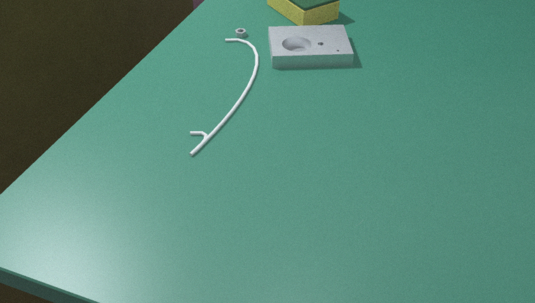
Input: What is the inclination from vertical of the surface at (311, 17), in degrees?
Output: 0
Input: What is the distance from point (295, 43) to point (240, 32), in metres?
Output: 0.094
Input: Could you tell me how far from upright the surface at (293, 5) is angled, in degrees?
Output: 2
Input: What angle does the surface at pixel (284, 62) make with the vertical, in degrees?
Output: 0
